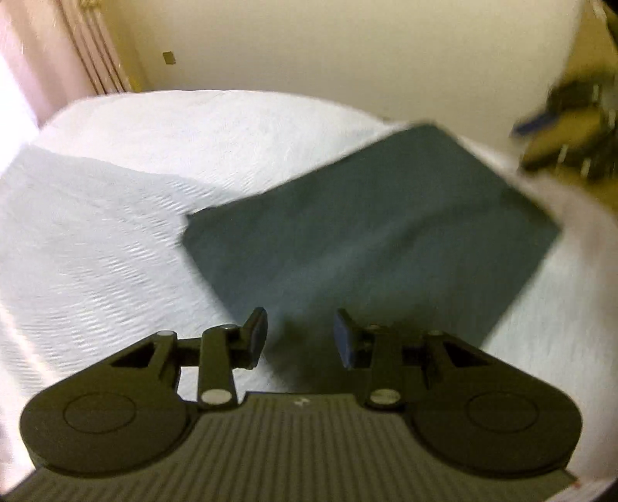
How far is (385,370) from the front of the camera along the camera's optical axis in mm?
73

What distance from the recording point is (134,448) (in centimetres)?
4.2

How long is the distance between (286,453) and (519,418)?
54 millimetres

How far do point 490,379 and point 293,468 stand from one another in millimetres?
52

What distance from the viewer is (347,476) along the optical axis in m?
0.041

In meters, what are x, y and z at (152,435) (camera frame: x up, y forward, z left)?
(-0.040, 0.047, 0.035)

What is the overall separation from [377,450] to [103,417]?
0.208 ft

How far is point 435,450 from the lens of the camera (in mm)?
44

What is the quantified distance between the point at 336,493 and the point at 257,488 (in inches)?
0.56

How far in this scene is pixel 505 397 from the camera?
0.165ft

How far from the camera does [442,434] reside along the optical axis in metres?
0.048

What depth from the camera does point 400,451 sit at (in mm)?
46

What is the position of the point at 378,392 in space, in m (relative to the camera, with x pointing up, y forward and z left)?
(-0.034, 0.064, -0.017)

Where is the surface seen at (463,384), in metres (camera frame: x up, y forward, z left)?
(-0.032, 0.058, -0.038)

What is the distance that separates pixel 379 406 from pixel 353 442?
1.3 centimetres

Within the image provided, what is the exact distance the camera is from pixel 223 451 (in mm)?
47

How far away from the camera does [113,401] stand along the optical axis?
52 mm
